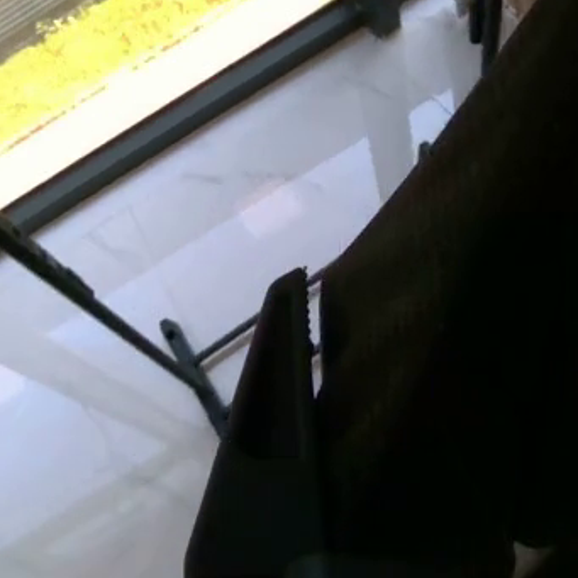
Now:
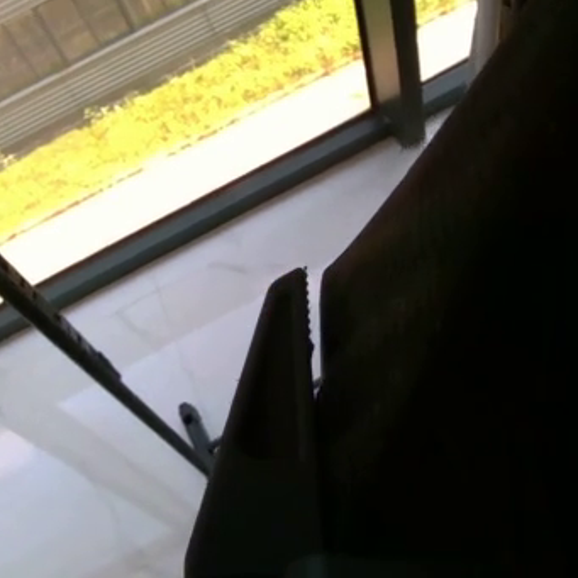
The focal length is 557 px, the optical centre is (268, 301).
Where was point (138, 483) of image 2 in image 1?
[126, 402]
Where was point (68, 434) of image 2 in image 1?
[52, 360]
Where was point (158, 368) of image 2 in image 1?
[142, 294]
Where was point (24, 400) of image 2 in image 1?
[3, 330]
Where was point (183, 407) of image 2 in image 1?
[165, 323]
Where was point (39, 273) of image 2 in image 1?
[4, 199]
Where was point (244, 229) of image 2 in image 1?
[215, 137]
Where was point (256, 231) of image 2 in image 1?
[228, 138]
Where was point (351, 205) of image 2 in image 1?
[326, 105]
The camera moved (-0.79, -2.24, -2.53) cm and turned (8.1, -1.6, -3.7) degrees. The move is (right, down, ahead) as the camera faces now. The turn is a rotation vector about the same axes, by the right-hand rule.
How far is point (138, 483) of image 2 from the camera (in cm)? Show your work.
Same point in image 1: (126, 402)
Lens distortion: small
Without the rotation = (126, 402) rotated by (-8.1, 1.6, 3.7) degrees = (129, 476)
Parallax in x = 129 - 138 = -9 px, too small to triangulate
Estimated depth ≈ 97.7 cm
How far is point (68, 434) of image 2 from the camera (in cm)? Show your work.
Same point in image 1: (52, 360)
Lens distortion: small
Without the rotation = (52, 360) rotated by (-8.1, 1.6, 3.7) degrees = (59, 426)
Parallax in x = 59 - 68 = -9 px, too small to triangulate
Estimated depth ≈ 106.0 cm
